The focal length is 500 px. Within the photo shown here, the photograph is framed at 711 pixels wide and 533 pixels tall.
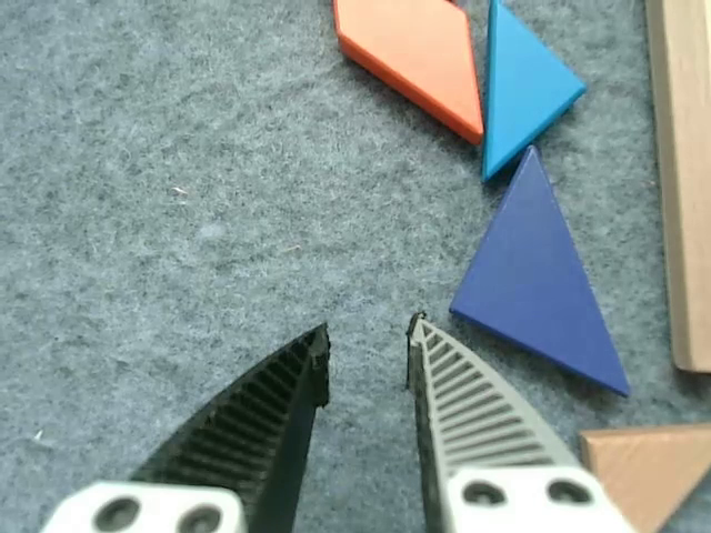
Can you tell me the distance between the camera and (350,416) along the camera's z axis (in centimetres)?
13.7

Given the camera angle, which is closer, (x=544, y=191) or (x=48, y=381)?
(x=544, y=191)

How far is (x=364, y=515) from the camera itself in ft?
0.440

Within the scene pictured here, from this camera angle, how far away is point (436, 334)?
0.115m

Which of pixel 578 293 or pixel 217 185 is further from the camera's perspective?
pixel 217 185

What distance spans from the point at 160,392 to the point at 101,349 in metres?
0.022

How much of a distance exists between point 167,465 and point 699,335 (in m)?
0.120

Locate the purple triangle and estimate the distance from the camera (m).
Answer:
[533,279], 0.124 m

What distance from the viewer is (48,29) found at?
16.0cm

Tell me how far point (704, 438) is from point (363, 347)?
0.083 meters

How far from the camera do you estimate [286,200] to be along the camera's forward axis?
0.475 feet

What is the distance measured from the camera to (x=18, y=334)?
152mm

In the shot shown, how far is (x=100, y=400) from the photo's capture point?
146mm

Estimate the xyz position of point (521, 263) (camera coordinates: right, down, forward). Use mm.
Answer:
(41, -1, 125)

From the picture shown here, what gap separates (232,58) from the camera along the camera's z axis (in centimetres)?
15.1

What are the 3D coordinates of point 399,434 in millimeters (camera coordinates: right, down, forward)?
(12, 45, 135)

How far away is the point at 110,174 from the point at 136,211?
0.047ft
